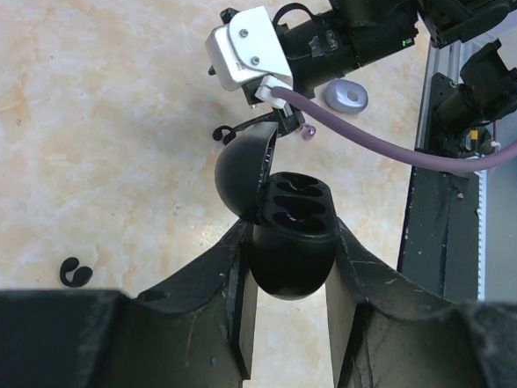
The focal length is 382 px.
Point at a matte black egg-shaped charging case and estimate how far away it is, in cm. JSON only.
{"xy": [290, 260], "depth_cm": 9.9}
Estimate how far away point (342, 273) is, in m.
0.09
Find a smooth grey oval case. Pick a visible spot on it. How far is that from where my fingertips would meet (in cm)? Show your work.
Where the fingertips would meet: pixel (290, 226), depth ≈ 14.9 cm
Smooth grey oval case: pixel (346, 97), depth ≈ 52.0 cm
Forward = object depth − fingertip depth = 52.0 − 14.9 = 37.1 cm
Right of the fingertips ≈ 7.6 cm
Down from the fingertips ≈ -12.8 cm
Straight-line distance = √(forward² + right² + down²) = √(37.1² + 7.6² + (-12.8)²) = 40.0 cm
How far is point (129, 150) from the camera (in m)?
0.40
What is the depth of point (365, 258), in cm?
9.8
